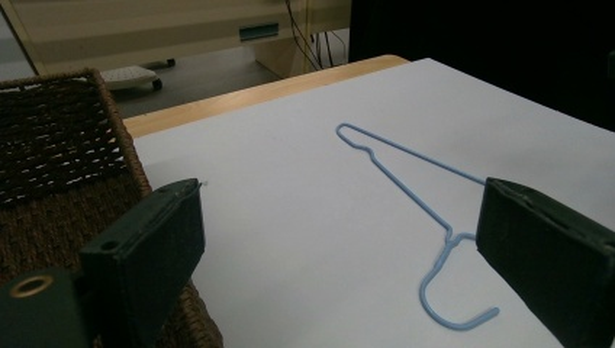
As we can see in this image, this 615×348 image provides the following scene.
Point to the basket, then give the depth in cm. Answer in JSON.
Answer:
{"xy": [58, 137], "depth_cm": 30.2}

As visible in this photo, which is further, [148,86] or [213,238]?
[148,86]

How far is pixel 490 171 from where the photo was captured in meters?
0.391

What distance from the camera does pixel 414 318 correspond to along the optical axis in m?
0.246

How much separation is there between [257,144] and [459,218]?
0.255 metres

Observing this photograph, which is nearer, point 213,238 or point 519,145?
point 213,238

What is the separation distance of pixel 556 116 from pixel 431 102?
0.197m

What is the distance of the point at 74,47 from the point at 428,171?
136.1 cm

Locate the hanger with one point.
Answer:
(448,234)

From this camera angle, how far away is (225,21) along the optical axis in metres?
1.437

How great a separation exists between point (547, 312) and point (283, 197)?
0.281 m

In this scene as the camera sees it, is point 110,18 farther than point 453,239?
Yes

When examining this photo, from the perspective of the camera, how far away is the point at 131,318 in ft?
0.200

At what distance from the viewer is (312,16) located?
1.650 meters

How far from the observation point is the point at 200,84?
1.839 meters

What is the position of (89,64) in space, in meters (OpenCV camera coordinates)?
(-0.853, -0.428, 1.217)

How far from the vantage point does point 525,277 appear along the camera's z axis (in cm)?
7.7

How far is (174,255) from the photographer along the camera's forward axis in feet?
0.253

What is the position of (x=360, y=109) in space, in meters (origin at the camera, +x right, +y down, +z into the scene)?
(0.083, -0.102, 0.496)
